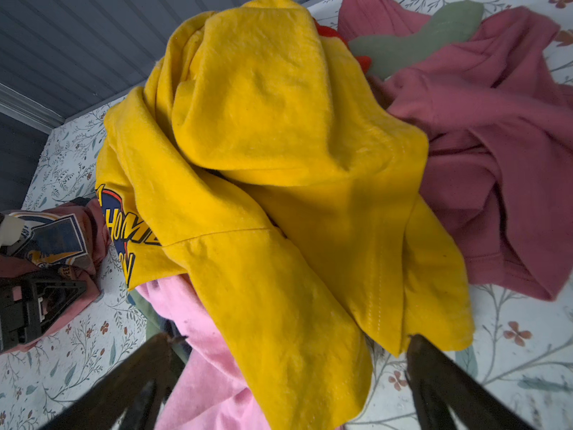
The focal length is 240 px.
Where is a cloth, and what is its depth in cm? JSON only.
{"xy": [321, 162], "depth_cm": 13.1}
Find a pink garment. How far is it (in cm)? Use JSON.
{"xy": [524, 169], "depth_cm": 14.2}
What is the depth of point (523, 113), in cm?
13.3
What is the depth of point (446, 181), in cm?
15.2
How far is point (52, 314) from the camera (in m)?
0.302
